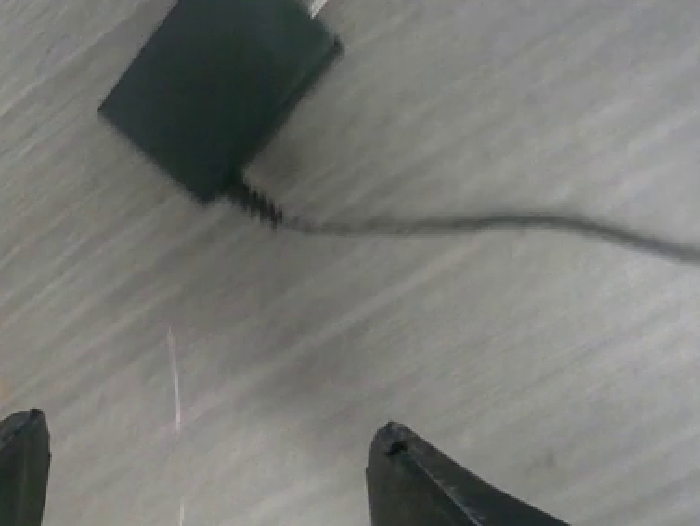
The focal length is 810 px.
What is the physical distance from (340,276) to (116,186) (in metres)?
0.06

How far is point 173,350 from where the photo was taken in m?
0.22

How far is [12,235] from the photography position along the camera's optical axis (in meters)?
0.21

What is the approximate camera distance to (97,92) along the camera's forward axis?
0.21m

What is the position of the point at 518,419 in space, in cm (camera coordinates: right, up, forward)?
(4.4, -4.2, 21.9)

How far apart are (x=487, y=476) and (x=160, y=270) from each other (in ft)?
0.34

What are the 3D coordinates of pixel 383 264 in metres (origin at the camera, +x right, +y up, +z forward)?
(0.008, -0.001, 0.213)

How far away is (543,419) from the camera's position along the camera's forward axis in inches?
8.63

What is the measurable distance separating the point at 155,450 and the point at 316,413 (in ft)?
0.16

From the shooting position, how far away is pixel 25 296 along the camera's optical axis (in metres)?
0.22

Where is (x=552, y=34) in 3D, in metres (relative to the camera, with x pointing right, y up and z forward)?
(0.046, 0.053, 0.204)

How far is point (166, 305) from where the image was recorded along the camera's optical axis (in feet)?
0.71

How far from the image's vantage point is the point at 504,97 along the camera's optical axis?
0.21 meters

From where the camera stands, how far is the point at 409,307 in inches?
8.47

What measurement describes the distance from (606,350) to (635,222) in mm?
33

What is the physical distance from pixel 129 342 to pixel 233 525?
62 mm

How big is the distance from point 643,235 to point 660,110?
0.03 meters

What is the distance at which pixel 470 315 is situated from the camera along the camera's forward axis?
215mm
